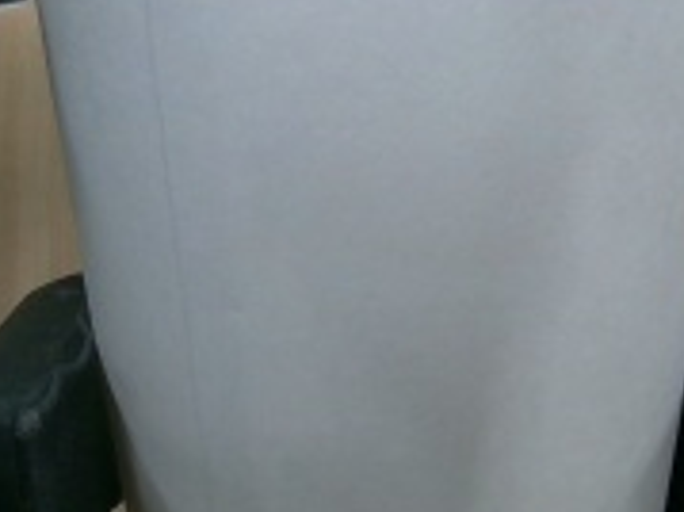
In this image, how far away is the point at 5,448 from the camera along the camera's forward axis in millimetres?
64

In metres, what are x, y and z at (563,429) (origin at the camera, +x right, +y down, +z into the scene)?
(0.017, 0.014, 0.065)

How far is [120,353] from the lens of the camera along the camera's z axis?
7.2 cm

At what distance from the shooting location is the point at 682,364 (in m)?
0.073

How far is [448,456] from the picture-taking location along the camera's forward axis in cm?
6.4

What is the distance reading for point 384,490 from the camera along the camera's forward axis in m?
0.065

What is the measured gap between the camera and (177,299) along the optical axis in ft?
0.209

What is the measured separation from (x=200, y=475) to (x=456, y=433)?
0.072 feet

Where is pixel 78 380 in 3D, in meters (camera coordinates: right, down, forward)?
(-0.024, 0.011, 0.073)

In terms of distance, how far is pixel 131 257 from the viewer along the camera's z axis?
0.065 metres

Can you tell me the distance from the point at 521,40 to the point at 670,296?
0.087ft

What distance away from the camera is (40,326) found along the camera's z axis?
3.15 inches

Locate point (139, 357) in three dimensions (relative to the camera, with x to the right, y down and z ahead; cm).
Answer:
(-1.7, 0.9, 6.9)

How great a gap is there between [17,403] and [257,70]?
0.034 m

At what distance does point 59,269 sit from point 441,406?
0.240 m

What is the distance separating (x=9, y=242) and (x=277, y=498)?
0.826 feet

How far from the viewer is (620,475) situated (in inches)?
2.76

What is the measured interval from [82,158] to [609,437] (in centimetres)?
4.8
